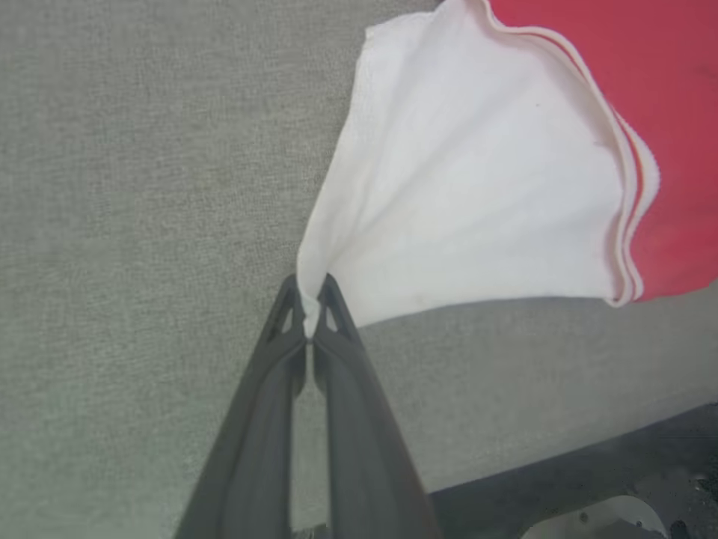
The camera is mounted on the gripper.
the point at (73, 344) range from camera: 6 inches.
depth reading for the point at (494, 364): 7 inches.
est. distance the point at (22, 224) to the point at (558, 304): 10 inches.
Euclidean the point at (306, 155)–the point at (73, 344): 5 inches.
